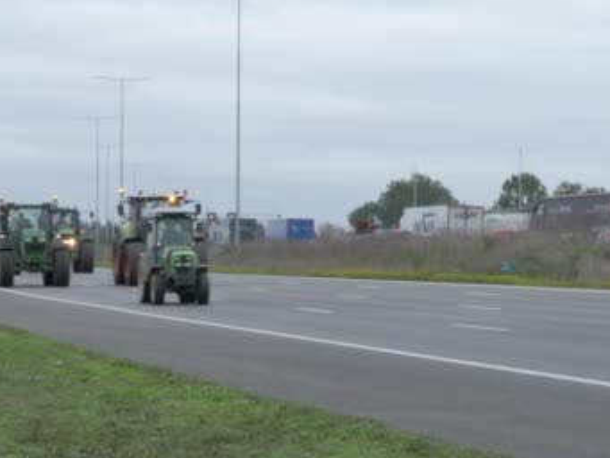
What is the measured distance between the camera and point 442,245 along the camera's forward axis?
231 ft

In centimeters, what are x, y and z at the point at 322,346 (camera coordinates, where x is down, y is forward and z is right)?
(155, 2396, 24)

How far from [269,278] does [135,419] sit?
1945 inches

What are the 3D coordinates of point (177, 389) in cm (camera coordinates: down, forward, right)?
(148, 1673, -118)

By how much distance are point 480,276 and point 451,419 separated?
142ft

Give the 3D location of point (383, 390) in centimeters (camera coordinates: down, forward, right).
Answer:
(153, 1717, 74)

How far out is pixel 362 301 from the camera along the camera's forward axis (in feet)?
131

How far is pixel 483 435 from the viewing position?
13.4 meters

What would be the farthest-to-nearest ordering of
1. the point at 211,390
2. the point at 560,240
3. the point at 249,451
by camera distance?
the point at 560,240
the point at 211,390
the point at 249,451

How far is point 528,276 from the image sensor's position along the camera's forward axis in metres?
59.5

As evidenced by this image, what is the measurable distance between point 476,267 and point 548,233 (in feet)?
16.9

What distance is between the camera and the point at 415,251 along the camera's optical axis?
235 feet

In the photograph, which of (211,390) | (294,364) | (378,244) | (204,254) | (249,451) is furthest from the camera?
(378,244)

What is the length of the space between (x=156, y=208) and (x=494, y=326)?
14.7 metres

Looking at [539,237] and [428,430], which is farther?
[539,237]

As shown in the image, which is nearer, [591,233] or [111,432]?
[111,432]

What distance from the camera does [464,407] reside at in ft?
51.1

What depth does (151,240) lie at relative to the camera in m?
40.3

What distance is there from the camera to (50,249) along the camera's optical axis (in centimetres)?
5136

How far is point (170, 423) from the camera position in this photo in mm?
13886

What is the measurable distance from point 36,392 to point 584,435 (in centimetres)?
536

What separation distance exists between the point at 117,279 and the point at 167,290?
41.0 ft

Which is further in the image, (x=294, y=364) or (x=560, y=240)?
(x=560, y=240)
